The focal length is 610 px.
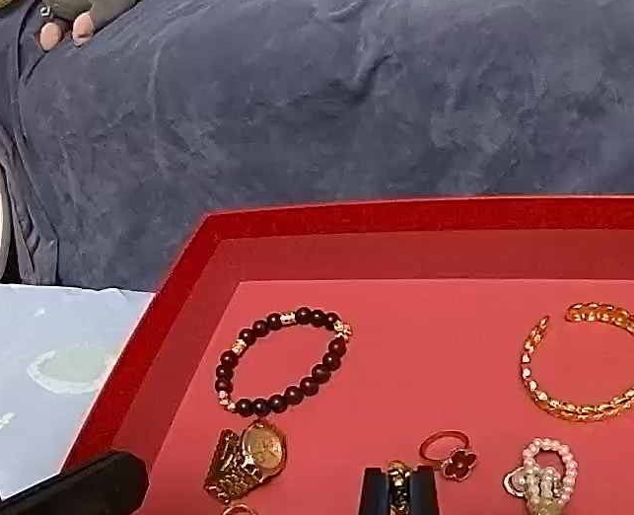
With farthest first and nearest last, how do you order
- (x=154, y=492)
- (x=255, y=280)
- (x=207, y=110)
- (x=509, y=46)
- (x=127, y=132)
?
(x=127, y=132)
(x=207, y=110)
(x=509, y=46)
(x=255, y=280)
(x=154, y=492)

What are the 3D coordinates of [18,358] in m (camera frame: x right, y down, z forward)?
(-0.200, 0.061, 0.365)

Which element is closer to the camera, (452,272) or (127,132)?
(452,272)

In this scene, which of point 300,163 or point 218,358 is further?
point 300,163

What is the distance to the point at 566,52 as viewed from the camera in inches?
22.91

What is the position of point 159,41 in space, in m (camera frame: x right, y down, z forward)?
(-0.238, -0.319, 0.839)

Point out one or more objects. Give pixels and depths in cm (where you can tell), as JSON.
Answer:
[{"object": "dark bead bracelet", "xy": [284, 359]}, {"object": "gold watch", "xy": [249, 458], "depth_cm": 24.1}, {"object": "gold bangle", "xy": [590, 361]}, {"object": "gold chain", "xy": [397, 484]}]

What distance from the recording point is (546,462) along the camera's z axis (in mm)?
204

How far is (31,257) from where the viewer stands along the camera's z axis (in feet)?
3.727

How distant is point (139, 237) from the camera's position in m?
1.014

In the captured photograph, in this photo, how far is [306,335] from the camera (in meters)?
0.297

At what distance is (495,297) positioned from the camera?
0.277 metres

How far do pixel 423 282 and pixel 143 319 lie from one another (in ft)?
0.448

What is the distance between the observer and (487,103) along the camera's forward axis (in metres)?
0.649

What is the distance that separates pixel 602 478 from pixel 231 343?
0.628ft

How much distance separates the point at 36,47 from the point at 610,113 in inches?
38.34

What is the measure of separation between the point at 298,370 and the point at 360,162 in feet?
1.727

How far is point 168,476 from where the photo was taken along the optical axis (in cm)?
25.8
